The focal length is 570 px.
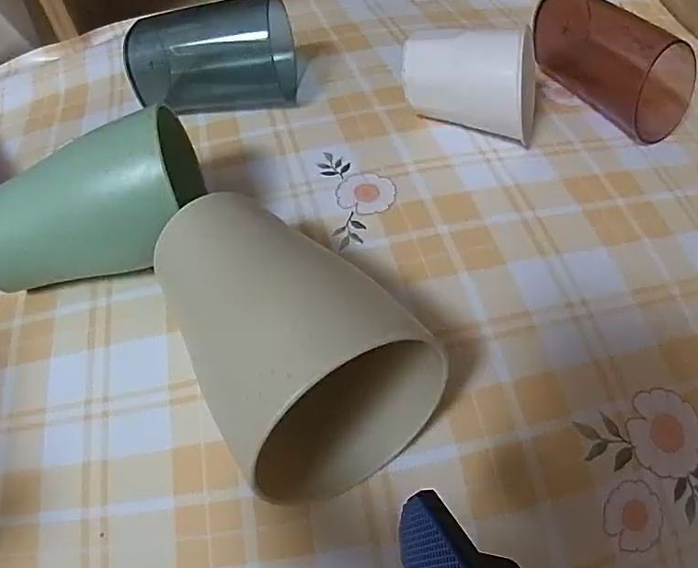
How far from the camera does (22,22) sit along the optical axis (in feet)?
1.380

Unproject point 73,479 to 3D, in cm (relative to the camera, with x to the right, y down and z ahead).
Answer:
(-10.6, 7.6, 19.4)

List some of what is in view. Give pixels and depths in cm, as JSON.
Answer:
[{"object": "tipped beige cup", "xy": [290, 346], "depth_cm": 15.2}]

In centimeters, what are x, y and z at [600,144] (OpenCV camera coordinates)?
(15.3, -8.4, 30.9)

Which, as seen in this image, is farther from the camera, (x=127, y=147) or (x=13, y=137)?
(x=13, y=137)

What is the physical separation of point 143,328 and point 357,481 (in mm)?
118

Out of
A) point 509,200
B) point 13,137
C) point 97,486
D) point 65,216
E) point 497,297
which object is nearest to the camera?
point 97,486

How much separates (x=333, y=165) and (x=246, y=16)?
0.102 meters

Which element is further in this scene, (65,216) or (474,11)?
(474,11)

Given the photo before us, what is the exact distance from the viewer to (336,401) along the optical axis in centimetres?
20.1

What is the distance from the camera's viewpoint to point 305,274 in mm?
172

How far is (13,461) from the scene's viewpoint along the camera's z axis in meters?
0.198

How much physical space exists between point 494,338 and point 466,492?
0.217 ft

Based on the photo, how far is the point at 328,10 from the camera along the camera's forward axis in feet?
1.405

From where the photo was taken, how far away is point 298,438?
0.635 ft

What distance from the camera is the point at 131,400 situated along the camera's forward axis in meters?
0.216

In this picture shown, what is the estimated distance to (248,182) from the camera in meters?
0.297

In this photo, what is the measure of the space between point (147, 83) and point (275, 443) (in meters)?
0.239
